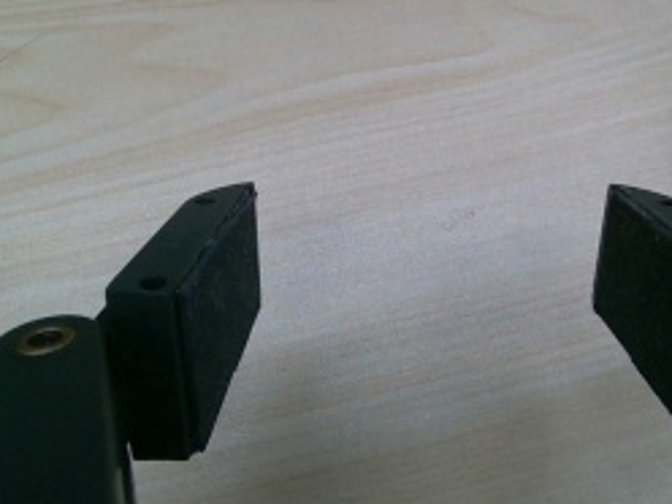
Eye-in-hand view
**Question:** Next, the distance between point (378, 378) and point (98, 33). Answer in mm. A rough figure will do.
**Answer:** 123 millimeters

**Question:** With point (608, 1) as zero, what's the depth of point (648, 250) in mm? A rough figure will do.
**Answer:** -81 millimeters

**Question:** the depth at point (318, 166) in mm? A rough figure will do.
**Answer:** 147 millimeters

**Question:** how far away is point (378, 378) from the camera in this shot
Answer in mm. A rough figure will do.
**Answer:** 126 millimeters

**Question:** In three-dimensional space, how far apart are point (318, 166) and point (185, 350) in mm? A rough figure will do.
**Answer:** 81 millimeters

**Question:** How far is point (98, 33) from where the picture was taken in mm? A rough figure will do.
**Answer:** 168 millimeters

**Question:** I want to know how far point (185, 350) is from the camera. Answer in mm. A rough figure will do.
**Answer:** 74 millimeters

